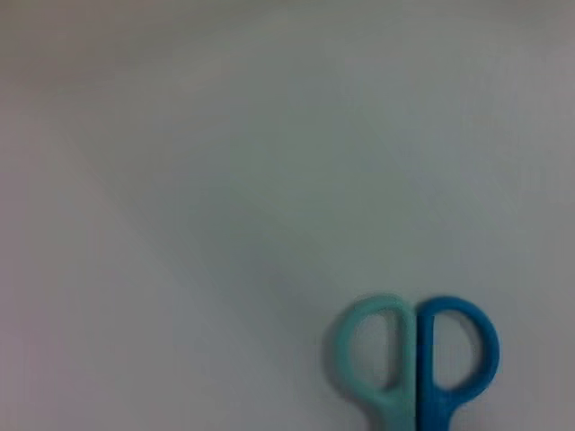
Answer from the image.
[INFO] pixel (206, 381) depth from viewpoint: 184 millimetres
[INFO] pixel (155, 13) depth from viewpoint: 185 millimetres
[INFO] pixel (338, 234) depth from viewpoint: 185 millimetres
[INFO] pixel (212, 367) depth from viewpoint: 184 millimetres
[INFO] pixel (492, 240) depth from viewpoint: 186 millimetres
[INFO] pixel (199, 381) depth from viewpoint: 183 millimetres
